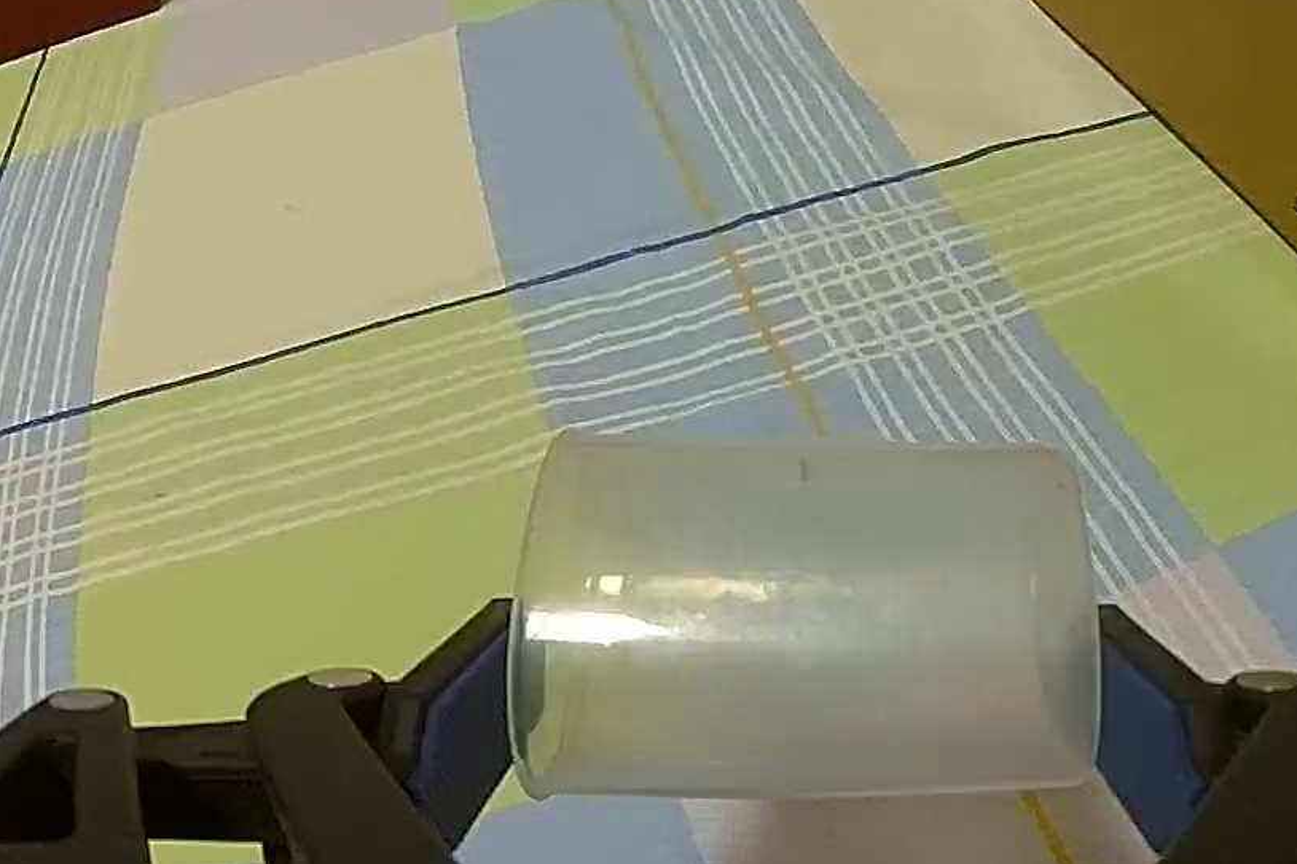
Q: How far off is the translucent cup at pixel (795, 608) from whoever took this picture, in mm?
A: The camera sees the translucent cup at pixel (795, 608) at a depth of 135 mm.
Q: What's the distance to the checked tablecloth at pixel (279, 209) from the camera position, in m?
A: From where the picture was taken, the checked tablecloth at pixel (279, 209) is about 0.401 m away.
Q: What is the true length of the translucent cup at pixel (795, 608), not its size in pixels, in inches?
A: The span of the translucent cup at pixel (795, 608) along its longest direction is 2.7 in.
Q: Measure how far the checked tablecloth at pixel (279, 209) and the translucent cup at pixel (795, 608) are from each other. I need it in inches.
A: A string stretched from the checked tablecloth at pixel (279, 209) to the translucent cup at pixel (795, 608) would measure 13.2 in.
